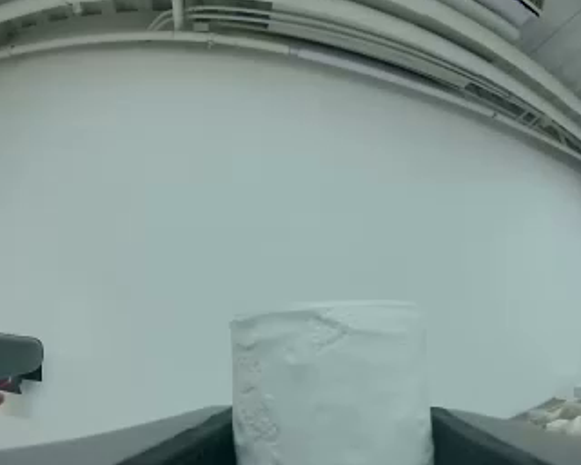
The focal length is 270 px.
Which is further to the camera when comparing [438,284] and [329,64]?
[329,64]

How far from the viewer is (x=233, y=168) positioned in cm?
109.7

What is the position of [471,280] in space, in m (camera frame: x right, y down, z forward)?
(0.858, 0.215, 1.109)

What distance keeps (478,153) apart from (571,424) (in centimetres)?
154.4

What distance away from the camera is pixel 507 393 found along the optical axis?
36.94 inches

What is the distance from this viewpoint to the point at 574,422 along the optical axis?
56.1 centimetres

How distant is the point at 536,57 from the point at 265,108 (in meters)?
1.89

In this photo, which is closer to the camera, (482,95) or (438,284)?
(438,284)

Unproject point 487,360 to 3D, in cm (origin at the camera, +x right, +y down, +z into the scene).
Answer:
(91.6, 59.4, 98.3)

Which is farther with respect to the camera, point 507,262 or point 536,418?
point 507,262

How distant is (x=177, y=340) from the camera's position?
2.803 ft

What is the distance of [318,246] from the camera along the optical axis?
104.1 cm

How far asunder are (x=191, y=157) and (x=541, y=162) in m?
2.41

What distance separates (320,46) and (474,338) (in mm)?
1676

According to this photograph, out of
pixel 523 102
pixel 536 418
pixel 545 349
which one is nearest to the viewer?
pixel 536 418

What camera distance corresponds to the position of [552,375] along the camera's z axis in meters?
1.01

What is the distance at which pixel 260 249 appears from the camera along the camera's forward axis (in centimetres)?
100.2

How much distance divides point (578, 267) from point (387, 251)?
1.73 metres

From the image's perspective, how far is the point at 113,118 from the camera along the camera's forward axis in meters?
1.09

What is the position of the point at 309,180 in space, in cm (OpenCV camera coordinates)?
(7.5, -21.4, 113.2)

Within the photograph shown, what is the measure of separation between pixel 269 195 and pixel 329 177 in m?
0.27

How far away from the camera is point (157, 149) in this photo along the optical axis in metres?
1.08

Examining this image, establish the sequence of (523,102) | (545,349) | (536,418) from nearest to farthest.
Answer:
(536,418) < (545,349) < (523,102)
